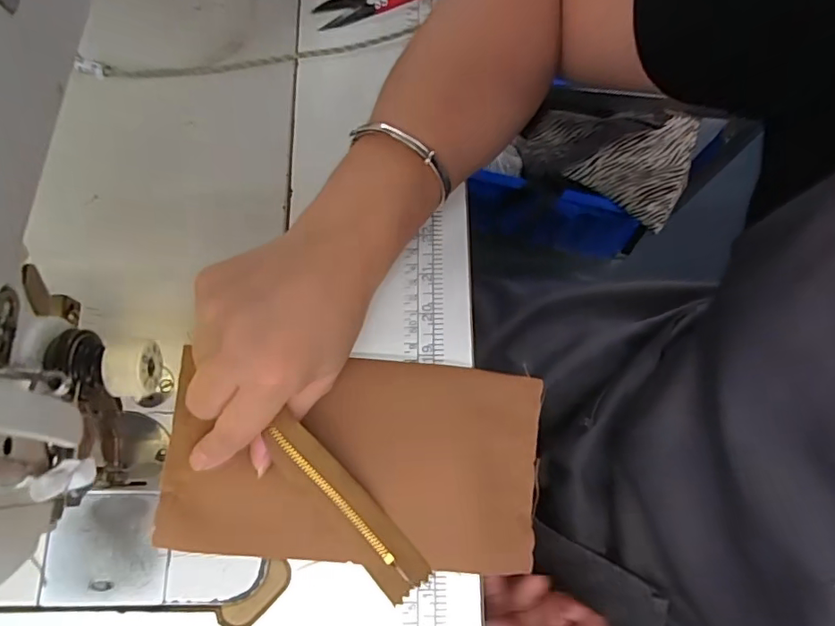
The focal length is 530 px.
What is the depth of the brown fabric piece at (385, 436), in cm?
29.5
